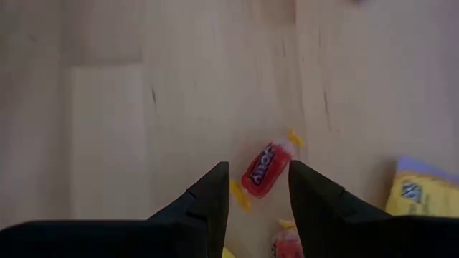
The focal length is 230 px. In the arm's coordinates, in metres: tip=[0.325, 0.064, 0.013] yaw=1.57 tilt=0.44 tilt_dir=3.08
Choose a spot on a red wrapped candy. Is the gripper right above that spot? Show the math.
Red wrapped candy: pixel (265, 170)
Where the gripper would land: (249, 167)
Error right in the picture: about 0.008 m
Error up in the picture: about -0.002 m
Picture right, in the arm's axes = (cos(yaw), sin(yaw)) = (cos(1.57), sin(1.57)) = (0.001, 1.000)
Picture up, in the arm's axes = (-sin(yaw), cos(yaw)) = (-1.000, 0.001)
Move = error right * picture right + error up * picture up = 0.008 * (0.001, 1.000) + (-0.002) * (-1.000, 0.001) = (0.002, 0.008) m
Target = tip + move = (0.325, 0.064) + (0.002, 0.008) = (0.327, 0.072) m
Distance to move = sqrt(0.002^2 + 0.008^2) = 0.008 m
Lined up (within 0.02 m)? 0.008 < 0.02, so yes
